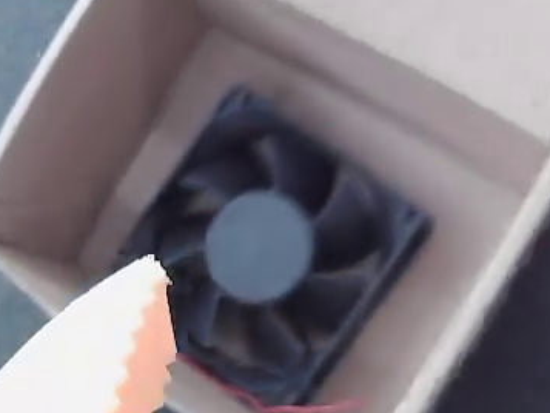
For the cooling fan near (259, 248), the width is 9.1 cm.
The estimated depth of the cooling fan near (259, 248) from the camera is 30.7 cm.
